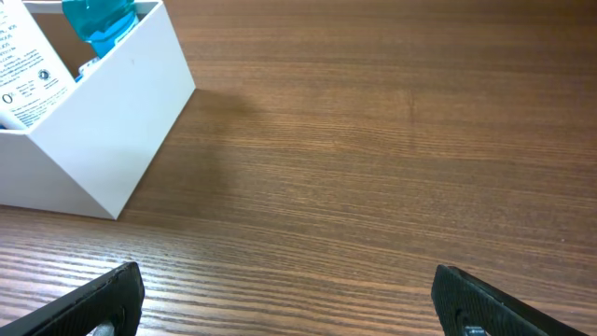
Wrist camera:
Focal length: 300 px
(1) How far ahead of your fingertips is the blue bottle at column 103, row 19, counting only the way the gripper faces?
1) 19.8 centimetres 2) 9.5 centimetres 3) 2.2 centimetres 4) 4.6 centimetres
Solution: 1
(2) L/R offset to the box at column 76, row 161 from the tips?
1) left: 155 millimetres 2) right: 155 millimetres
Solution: 1
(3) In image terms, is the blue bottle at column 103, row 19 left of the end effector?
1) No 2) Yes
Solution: 2
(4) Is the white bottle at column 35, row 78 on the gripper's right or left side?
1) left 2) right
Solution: 1
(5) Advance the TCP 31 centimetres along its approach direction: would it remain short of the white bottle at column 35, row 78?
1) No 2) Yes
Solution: 1
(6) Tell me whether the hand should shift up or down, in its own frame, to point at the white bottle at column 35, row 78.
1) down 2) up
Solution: 2
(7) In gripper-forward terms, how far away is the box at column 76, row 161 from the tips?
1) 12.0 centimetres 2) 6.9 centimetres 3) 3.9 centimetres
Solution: 1
